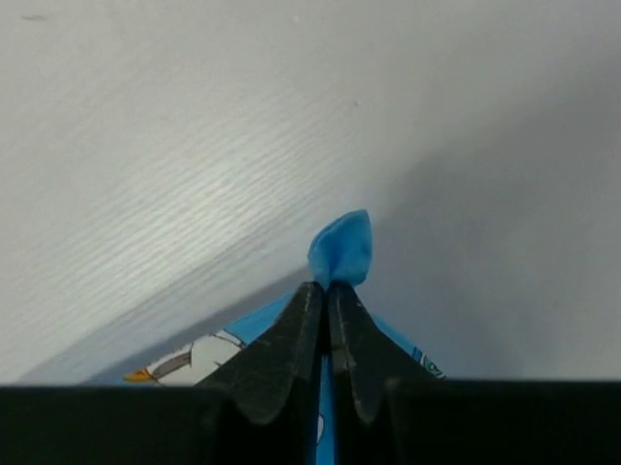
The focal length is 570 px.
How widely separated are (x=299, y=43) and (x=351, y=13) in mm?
19

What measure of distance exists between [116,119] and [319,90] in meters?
0.070

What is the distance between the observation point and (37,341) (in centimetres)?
20.9

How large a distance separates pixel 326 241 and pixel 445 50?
80 millimetres

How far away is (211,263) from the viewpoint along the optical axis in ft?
0.651

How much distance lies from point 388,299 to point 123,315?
95mm

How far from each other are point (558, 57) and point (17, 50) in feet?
0.593

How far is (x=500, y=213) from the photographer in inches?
7.33

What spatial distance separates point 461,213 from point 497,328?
42 mm

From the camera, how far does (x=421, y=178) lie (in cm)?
18.7

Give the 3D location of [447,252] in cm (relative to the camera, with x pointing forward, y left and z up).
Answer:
(19.0, -4.6, -0.7)

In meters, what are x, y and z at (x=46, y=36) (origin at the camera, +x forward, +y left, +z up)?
(0.190, 0.090, 0.067)

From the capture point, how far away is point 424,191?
0.187 meters

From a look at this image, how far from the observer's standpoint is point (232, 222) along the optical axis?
19.5cm

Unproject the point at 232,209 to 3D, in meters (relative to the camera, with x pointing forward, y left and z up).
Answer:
(0.194, 0.027, 0.008)

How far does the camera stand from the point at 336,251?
0.145 meters

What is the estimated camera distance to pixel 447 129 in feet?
0.601

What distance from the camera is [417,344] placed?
0.196m
